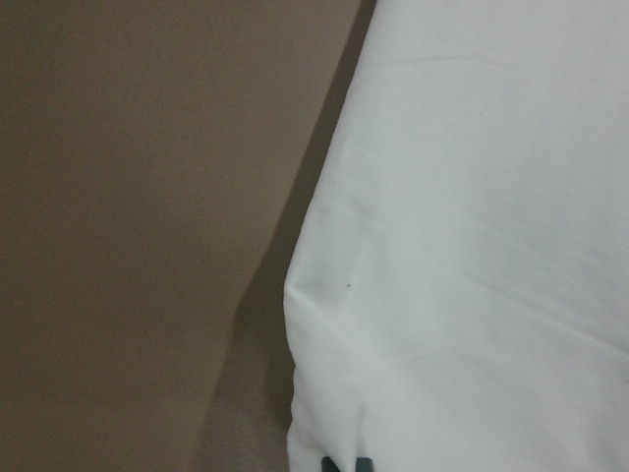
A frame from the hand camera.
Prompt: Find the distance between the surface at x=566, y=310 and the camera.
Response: 8.8 inches.

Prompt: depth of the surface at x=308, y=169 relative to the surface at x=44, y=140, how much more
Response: 1.1 inches.

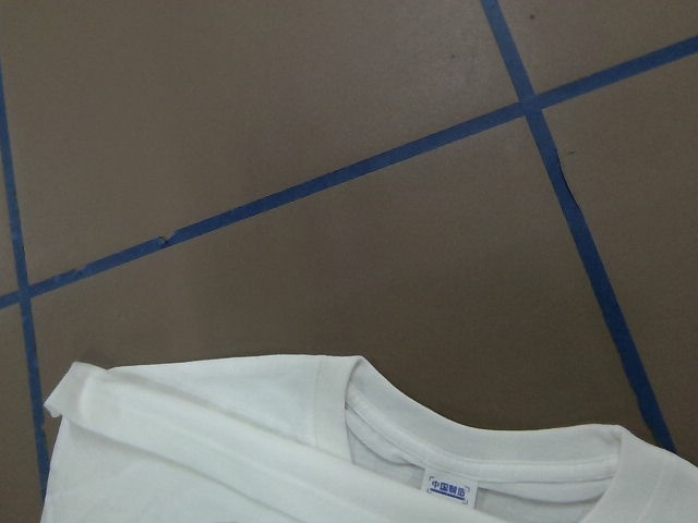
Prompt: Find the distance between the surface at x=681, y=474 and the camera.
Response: 10.1 inches.

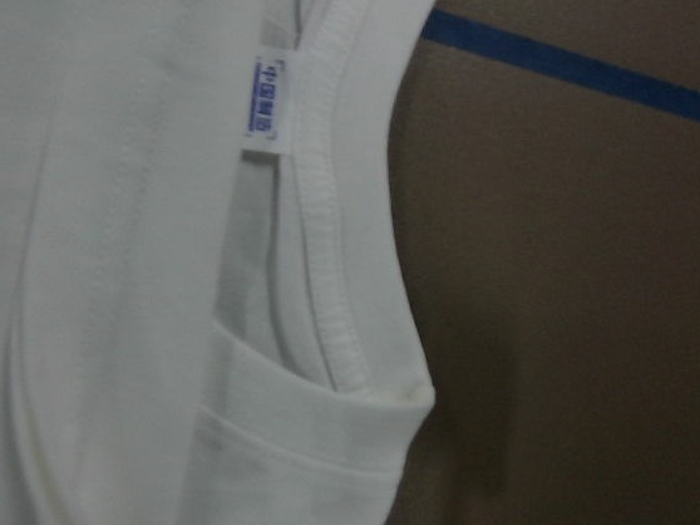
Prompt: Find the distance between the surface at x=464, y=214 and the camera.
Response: 6.9 inches.

